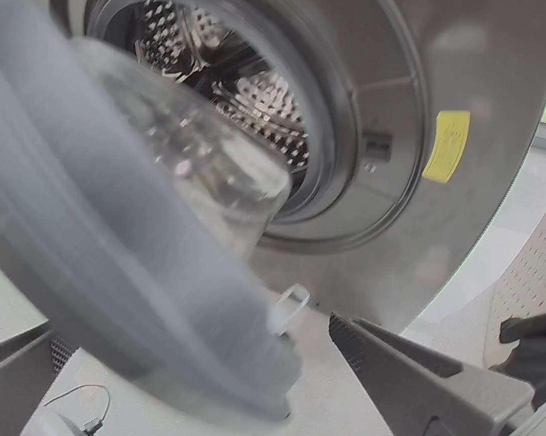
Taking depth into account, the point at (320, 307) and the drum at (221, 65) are 22in apart.
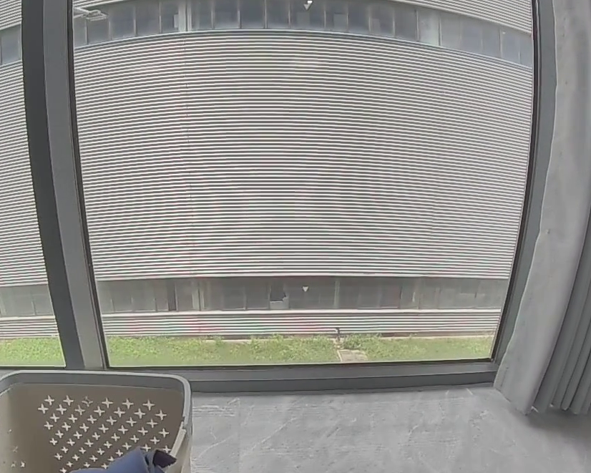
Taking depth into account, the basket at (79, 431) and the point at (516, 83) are 62in apart.
